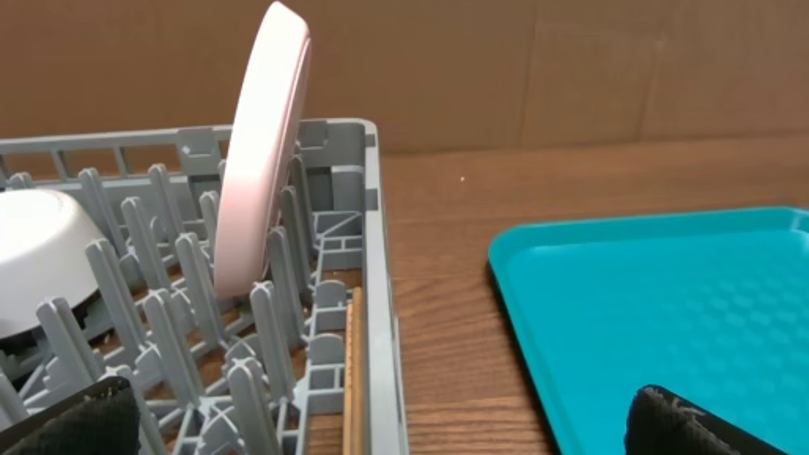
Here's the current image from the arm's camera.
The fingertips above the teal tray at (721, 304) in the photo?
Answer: No.
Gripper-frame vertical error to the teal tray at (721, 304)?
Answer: The gripper should go 133 millimeters down.
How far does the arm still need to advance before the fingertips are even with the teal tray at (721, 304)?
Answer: Looks like 223 millimeters.
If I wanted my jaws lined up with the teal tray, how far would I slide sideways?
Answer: 234 millimeters to the right, approximately.
